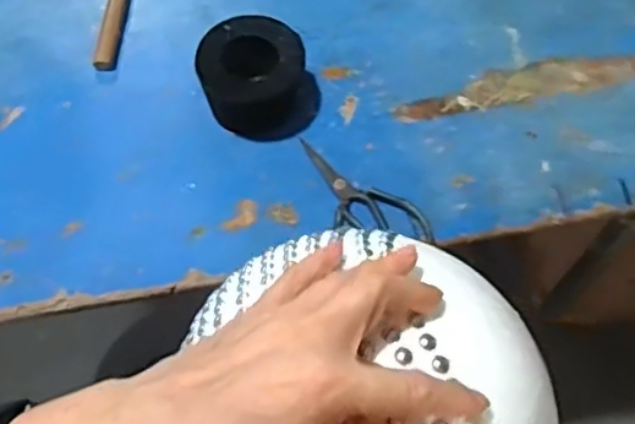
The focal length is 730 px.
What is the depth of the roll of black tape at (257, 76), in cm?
80.5
